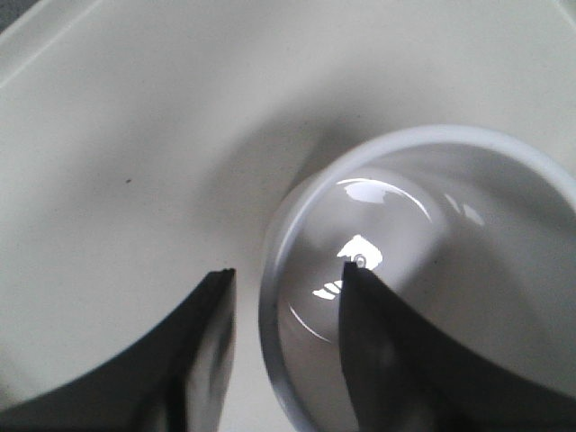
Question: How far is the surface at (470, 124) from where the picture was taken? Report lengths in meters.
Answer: It's 0.194 m away.

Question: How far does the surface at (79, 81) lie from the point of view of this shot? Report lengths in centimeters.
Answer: 17.5 cm, roughly.

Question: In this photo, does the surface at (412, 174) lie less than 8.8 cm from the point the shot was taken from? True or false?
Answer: false

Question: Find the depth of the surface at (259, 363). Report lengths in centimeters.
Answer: 18.7 cm from the camera.

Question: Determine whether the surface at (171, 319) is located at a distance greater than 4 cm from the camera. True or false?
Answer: true

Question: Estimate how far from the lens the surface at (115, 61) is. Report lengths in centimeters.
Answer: The surface at (115, 61) sits about 17.6 cm away.

